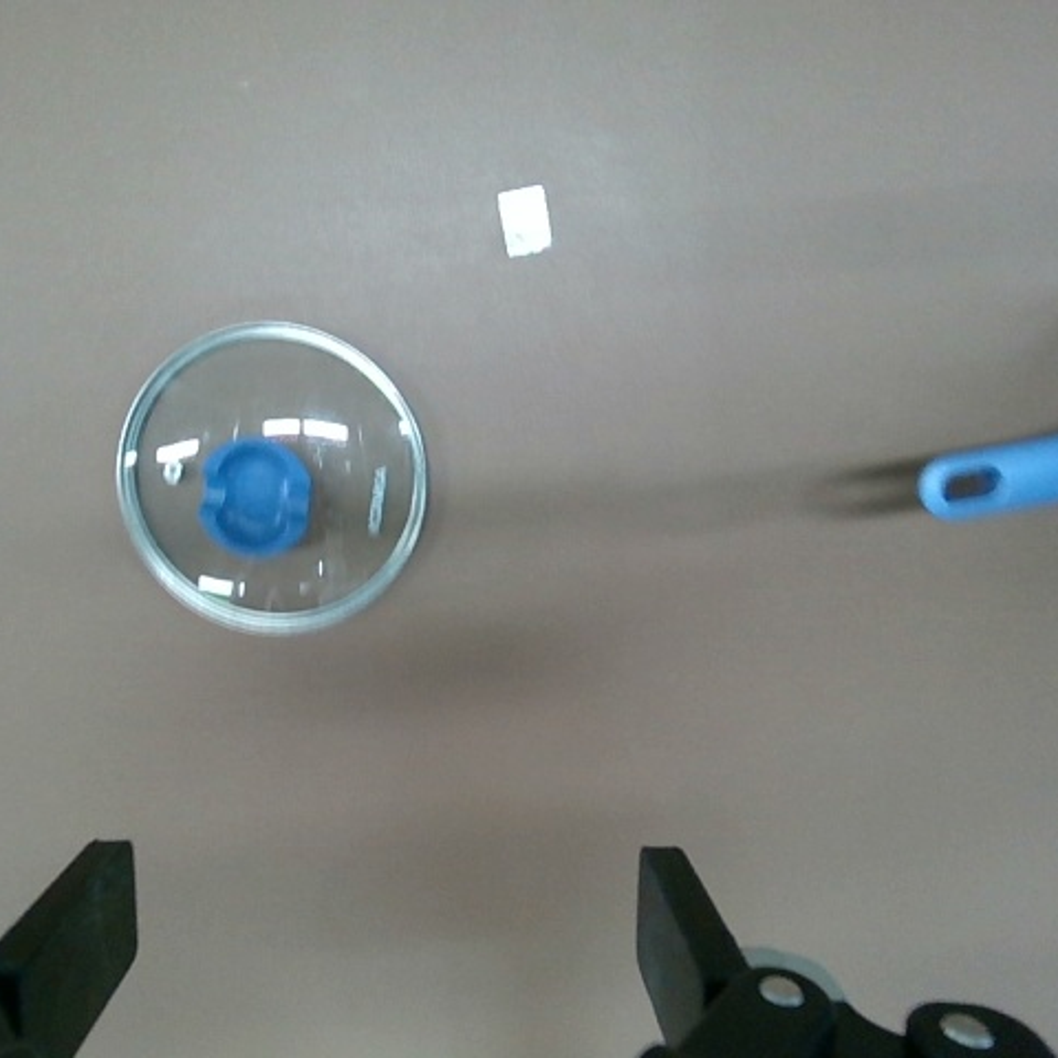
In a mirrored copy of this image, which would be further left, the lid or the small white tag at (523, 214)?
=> The small white tag
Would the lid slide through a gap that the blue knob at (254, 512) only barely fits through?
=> No
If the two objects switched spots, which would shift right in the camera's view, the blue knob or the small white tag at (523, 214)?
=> The blue knob
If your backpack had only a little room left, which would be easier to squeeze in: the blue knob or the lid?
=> The blue knob
